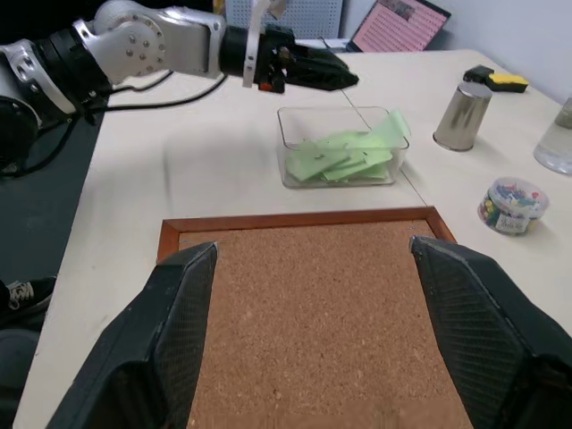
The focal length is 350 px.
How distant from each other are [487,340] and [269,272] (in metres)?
0.25

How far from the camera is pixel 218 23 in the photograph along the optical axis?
12.72 inches

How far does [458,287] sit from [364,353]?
20.7 centimetres

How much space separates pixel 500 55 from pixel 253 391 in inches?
33.23

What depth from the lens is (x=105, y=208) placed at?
376mm

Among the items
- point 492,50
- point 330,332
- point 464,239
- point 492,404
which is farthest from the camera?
point 492,50

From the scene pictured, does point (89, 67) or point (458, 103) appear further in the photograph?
point (458, 103)

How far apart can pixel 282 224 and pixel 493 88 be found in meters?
0.55

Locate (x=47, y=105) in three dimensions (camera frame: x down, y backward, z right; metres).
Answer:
(-0.095, -0.301, -0.202)

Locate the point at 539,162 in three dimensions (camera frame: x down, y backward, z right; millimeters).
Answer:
(-74, -485, 357)

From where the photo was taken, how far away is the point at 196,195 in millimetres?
398

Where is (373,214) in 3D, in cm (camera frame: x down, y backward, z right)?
(0.0, -37.4, 9.6)

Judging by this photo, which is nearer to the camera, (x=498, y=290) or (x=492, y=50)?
(x=498, y=290)

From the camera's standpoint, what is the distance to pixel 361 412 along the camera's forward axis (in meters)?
0.23

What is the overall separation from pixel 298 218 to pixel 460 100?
0.29m

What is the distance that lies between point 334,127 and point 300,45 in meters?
0.18

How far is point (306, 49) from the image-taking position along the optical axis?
352 mm

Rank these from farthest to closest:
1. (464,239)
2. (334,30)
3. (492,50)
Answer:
(334,30) > (492,50) > (464,239)

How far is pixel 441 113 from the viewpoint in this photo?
57.2 centimetres

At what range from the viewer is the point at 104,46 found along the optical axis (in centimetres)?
29.7

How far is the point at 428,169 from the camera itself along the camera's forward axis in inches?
18.09

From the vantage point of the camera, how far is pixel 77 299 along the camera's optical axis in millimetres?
297

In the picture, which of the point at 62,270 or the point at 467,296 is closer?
the point at 467,296
